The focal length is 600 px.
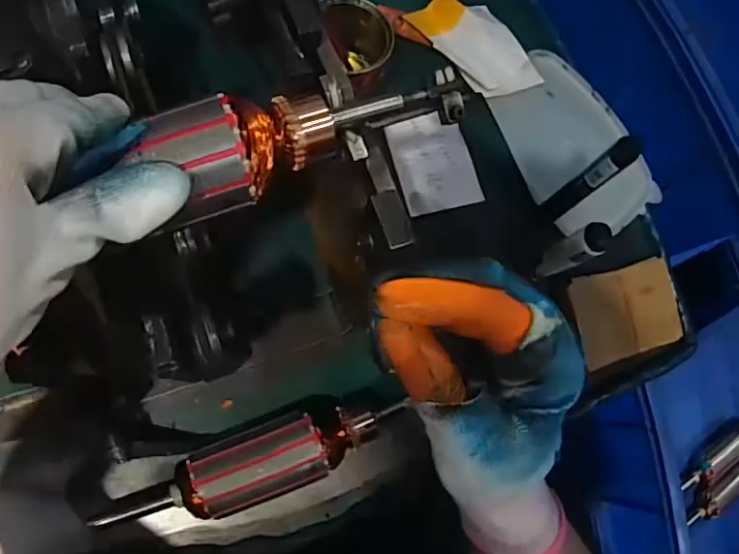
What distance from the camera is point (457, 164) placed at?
1.332 feet

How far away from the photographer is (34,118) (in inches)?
5.83

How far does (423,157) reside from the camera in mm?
406

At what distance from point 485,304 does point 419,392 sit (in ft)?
0.122

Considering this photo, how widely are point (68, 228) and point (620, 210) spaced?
0.413 m

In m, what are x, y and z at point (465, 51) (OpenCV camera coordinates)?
(0.080, -0.174, 0.441)

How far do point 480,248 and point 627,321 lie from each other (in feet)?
0.437

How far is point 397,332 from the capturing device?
200 mm

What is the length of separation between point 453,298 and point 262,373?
22.0cm

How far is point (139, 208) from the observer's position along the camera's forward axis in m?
0.183

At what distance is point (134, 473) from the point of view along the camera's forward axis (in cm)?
37.0

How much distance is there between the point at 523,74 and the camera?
44.7 centimetres

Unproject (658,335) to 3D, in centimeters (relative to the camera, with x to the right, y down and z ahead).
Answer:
(22.9, 4.6, 42.9)

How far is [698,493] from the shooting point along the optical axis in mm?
668

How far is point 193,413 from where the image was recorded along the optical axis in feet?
1.248

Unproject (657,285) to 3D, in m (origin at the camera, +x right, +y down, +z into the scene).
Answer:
(0.230, 0.009, 0.434)
